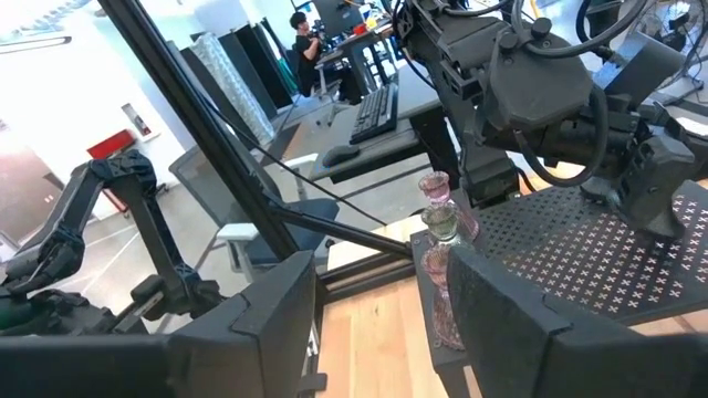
- Up-down offset from the TCP line to the black perforated stand at pixel <633, 276>, per the wrist camera?
A) 5 inches down
B) 5 inches up
- A)
- I need to center on the black perforated stand at pixel <633, 276>. Shift left or right?
A) right
B) left
- A)
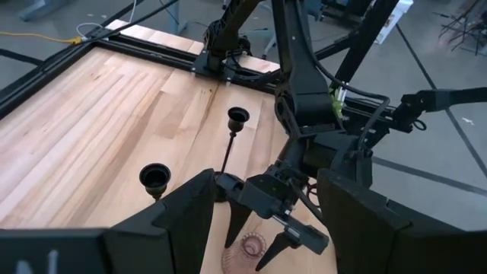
- I need to center on the black holder at pixel <154, 176>. Shift left or right?
A) right
B) left
- B)
